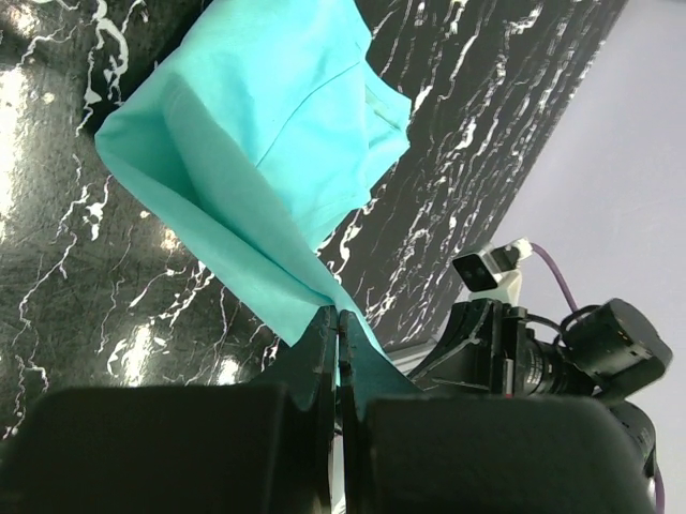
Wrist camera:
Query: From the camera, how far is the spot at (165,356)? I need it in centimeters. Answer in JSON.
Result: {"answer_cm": 37.3}
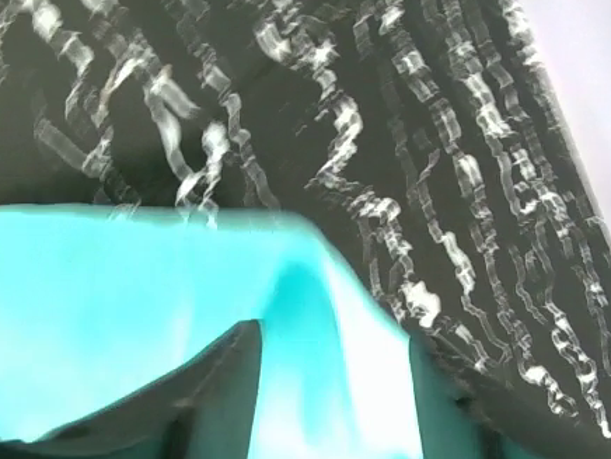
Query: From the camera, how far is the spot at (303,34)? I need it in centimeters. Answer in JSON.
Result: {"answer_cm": 40.1}
